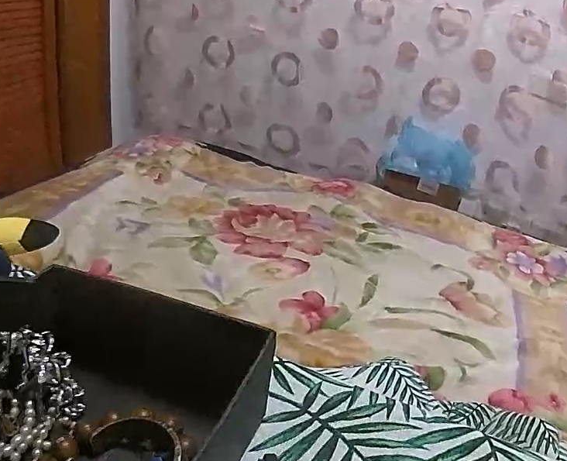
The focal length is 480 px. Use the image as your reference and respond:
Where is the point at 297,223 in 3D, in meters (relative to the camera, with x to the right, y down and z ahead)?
(0.034, -0.017, 1.130)

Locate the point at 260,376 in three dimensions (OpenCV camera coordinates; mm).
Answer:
(-9, 59, 188)

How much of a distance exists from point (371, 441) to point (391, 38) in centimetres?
187.1

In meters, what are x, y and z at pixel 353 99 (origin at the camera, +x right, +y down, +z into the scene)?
(0.300, -0.557, 1.949)

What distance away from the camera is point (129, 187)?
3.842 ft

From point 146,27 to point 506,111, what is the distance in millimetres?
1609

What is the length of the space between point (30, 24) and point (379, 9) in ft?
4.23

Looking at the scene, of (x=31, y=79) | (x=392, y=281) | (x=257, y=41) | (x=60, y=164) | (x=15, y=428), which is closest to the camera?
(x=15, y=428)

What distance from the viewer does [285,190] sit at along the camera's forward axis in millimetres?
1303

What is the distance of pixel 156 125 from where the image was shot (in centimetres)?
227.6

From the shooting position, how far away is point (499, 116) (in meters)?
1.77

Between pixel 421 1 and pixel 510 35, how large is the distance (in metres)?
0.36

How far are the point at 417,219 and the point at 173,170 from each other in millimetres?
672

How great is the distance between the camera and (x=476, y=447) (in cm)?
22.0

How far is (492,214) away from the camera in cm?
187.7

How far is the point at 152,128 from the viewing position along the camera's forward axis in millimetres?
2291

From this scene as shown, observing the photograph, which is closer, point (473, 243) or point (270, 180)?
point (473, 243)

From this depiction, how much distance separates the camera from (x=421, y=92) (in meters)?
1.86

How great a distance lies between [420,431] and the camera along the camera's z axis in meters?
0.23

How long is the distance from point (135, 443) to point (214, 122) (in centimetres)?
208.5

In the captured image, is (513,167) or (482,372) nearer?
(482,372)

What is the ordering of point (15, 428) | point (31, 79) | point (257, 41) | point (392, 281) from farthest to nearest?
point (257, 41) > point (31, 79) > point (392, 281) > point (15, 428)

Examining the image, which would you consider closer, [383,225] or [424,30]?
[383,225]
